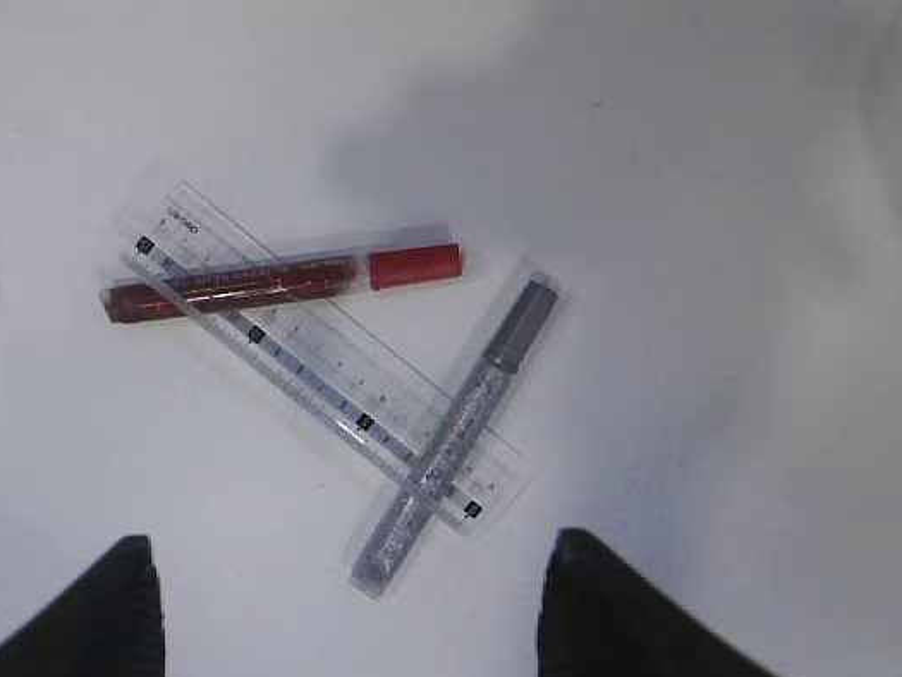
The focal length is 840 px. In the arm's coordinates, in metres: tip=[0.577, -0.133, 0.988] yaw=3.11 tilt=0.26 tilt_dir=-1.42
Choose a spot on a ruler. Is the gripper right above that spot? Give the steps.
Ruler: at (349, 382)
Where the gripper would land: (363, 364)
Gap right in the picture ≈ -0.005 m
Gap up in the picture ≈ -0.006 m
Picture right, in the arm's axes = (cos(yaw), sin(yaw)) = (cos(3.11), sin(3.11)) = (-1.000, 0.032)
Picture up, in the arm's axes = (-sin(yaw), cos(yaw)) = (-0.032, -1.000)
Move = gap right × picture right + gap up × picture up = -0.005 × (-1.000, 0.032) + (-0.006) × (-0.032, -1.000) = (0.005, 0.006) m
Goal = tip + move = (0.577, -0.133) + (0.005, 0.006) = (0.582, -0.127) m
Length of the move = √(0.005² + 0.006²) = 0.008 m
Lined up (within 0.02 m)? 0.008 < 0.02, so yes
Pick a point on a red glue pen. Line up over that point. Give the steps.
Red glue pen: at (327, 275)
Where the gripper would land: (363, 364)
Gap right in the picture ≈ -0.013 m
Gap up in the picture ≈ 0.032 m
Picture right, in the arm's axes = (cos(yaw), sin(yaw)) = (cos(3.11), sin(3.11)) = (-1.000, 0.032)
Picture up, in the arm's axes = (-sin(yaw), cos(yaw)) = (-0.032, -1.000)
Move = gap right × picture right + gap up × picture up = -0.013 × (-1.000, 0.032) + 0.032 × (-0.032, -1.000) = (0.012, -0.032) m
Goal = tip + move = (0.577, -0.133) + (0.012, -0.032) = (0.589, -0.165) m
Length of the move = √(0.012² + (-0.032)²) = 0.034 m
Already lined up (within 0.02 m)? 0.034 ≥ 0.02, so no
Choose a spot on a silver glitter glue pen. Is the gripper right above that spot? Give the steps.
Silver glitter glue pen: at (396, 533)
Where the gripper would land: (363, 364)
Gap right in the picture ≈ 0.012 m
Gap up in the picture ≈ -0.062 m
Picture right, in the arm's axes = (cos(yaw), sin(yaw)) = (cos(3.11), sin(3.11)) = (-1.000, 0.032)
Picture up, in the arm's axes = (-sin(yaw), cos(yaw)) = (-0.032, -1.000)
Move = gap right × picture right + gap up × picture up = 0.012 × (-1.000, 0.032) + (-0.062) × (-0.032, -1.000) = (-0.010, 0.062) m
Goal = tip + move = (0.577, -0.133) + (-0.010, 0.062) = (0.567, -0.071) m
Length of the move = √((-0.010)² + 0.062²) = 0.063 m
Lined up (within 0.02 m)? 0.063 ≥ 0.02, so no
